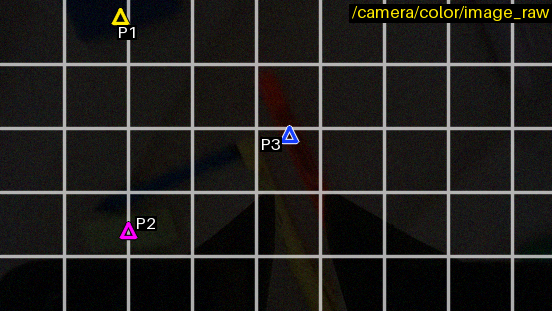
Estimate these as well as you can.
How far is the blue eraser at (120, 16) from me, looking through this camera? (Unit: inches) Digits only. 4.5
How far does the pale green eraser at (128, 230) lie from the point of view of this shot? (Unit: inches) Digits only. 6.1
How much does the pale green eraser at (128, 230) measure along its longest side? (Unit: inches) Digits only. 2.1
